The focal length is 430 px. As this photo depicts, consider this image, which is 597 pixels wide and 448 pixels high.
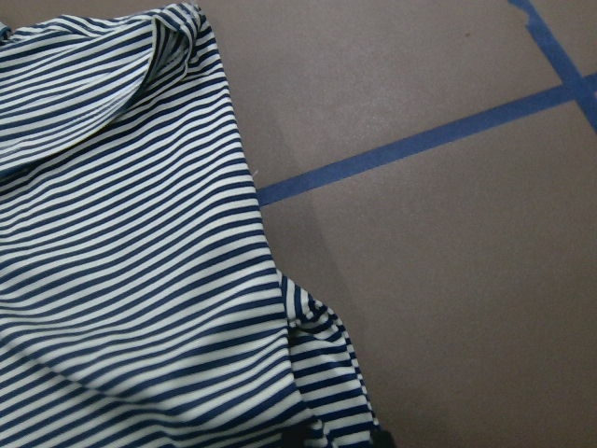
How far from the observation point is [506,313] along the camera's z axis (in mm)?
183

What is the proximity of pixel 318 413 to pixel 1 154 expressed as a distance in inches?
8.53

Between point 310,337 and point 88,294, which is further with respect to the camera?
point 88,294

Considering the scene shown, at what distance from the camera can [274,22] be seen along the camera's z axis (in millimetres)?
260

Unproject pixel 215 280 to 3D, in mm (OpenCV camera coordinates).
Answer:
(-37, 25, 190)

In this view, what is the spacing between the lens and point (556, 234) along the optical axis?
19.2cm

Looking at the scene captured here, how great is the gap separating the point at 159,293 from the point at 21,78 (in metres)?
0.178

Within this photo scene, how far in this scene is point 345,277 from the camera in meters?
0.199

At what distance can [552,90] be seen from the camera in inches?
8.51

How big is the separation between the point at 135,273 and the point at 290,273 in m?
0.073

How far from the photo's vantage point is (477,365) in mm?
178

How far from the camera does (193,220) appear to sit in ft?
0.670

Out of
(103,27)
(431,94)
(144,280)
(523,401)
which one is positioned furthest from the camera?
(103,27)

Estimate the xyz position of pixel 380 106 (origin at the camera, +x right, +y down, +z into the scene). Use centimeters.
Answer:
(4.3, -6.1, 22.8)

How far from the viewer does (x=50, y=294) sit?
0.678ft

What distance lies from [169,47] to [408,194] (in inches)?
6.15

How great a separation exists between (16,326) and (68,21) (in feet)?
0.638

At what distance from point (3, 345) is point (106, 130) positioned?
11.8 centimetres

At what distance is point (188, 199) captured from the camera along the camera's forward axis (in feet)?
0.690

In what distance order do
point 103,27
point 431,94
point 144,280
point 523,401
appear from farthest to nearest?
point 103,27
point 431,94
point 144,280
point 523,401

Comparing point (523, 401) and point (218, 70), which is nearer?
point (523, 401)

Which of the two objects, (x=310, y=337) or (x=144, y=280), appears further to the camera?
(x=144, y=280)

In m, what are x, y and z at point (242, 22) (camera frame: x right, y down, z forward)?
(-0.035, -0.122, 0.264)
